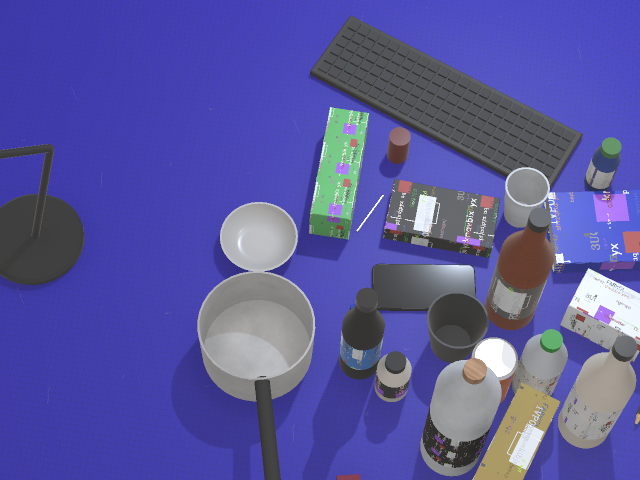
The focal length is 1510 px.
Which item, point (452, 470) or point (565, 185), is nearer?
point (452, 470)

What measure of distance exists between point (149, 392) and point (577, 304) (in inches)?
25.34

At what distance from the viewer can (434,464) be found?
215.8cm

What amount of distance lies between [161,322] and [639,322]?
710mm

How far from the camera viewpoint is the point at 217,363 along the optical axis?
2.24 meters

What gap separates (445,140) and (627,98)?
12.49 inches

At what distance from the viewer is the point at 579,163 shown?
2412mm

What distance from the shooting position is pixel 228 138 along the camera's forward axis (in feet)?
7.93

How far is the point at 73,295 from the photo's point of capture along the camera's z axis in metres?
2.29

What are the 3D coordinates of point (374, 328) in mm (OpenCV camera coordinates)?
(76, 123, 2100)

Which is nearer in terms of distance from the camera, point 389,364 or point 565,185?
point 389,364

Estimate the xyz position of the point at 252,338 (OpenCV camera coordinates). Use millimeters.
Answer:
(-101, 148, 2260)

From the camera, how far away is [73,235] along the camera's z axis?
7.591ft

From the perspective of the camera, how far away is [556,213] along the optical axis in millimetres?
2333

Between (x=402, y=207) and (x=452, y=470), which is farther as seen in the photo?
(x=402, y=207)

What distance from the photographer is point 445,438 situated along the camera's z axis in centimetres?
204.7

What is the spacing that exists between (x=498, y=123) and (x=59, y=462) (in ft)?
2.86
